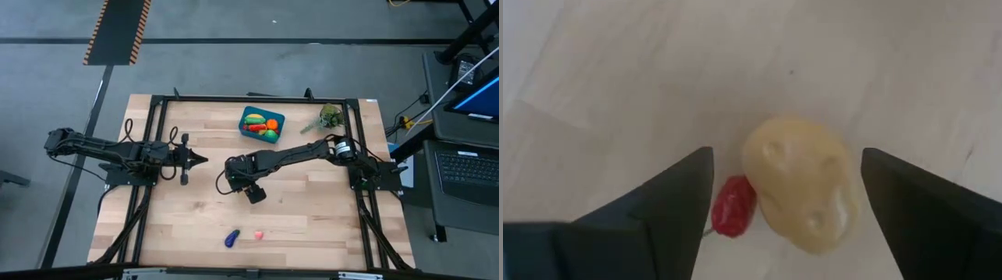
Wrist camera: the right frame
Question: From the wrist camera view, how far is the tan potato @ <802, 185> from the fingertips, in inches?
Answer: 0.5

